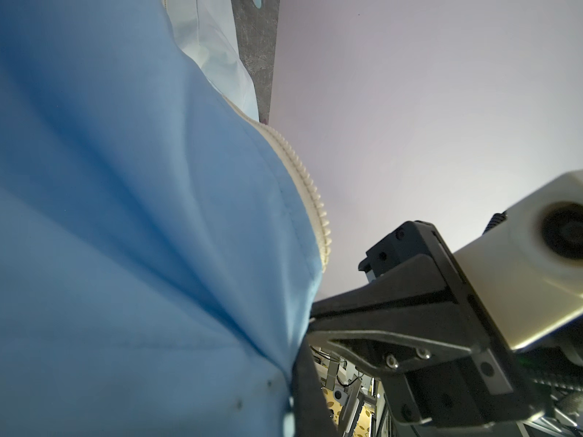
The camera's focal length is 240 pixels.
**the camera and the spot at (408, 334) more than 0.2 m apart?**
no

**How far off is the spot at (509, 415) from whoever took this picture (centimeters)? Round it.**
11 cm

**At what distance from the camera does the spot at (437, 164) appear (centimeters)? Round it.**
62 cm

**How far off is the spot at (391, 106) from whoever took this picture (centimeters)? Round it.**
62 cm

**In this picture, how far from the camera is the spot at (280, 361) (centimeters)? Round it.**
8 cm

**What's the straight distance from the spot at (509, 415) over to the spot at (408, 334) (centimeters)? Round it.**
5 cm

